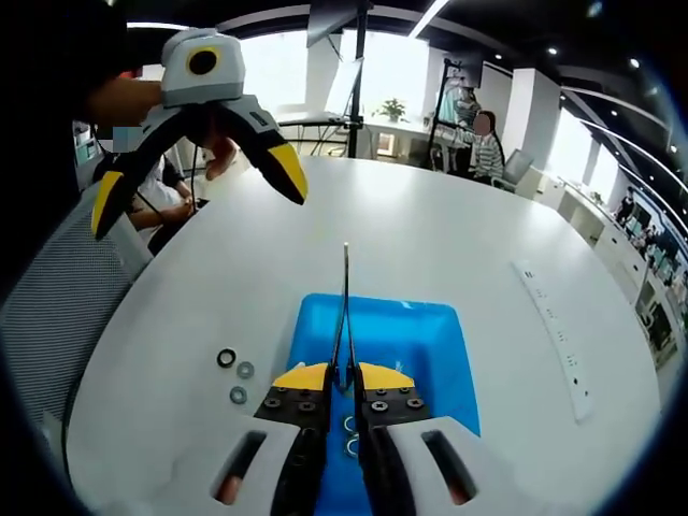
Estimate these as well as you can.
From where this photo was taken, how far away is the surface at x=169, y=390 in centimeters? About 13.0 cm
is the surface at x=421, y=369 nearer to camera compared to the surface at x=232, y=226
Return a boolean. True
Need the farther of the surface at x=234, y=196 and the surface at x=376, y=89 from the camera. The surface at x=376, y=89
